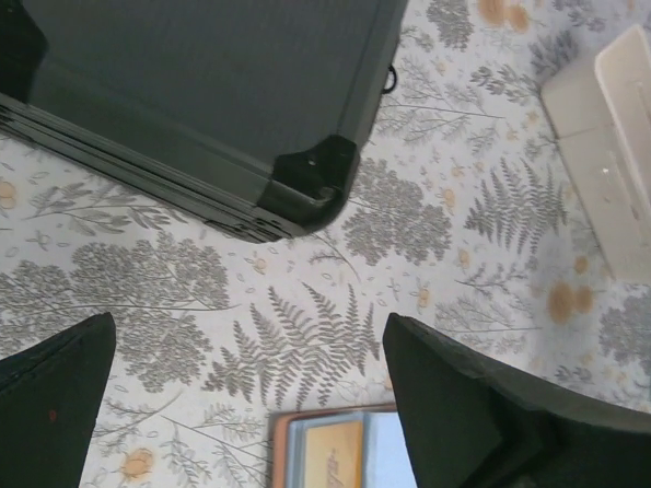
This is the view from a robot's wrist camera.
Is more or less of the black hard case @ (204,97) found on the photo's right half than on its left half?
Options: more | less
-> less
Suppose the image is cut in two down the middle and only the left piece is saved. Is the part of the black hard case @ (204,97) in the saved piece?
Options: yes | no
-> yes
